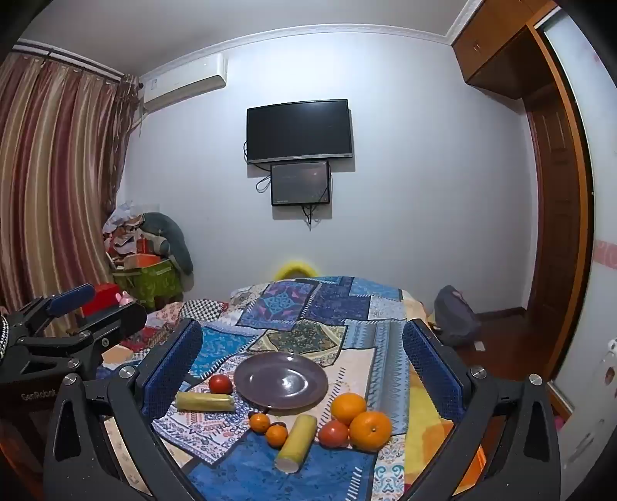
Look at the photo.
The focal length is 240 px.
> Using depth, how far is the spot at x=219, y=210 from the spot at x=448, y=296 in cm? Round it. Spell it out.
One hundred eighty-four centimetres.
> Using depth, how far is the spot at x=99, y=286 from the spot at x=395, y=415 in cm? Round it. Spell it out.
One hundred thirty-seven centimetres.
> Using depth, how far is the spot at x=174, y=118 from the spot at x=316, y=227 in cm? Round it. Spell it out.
One hundred sixty centimetres.
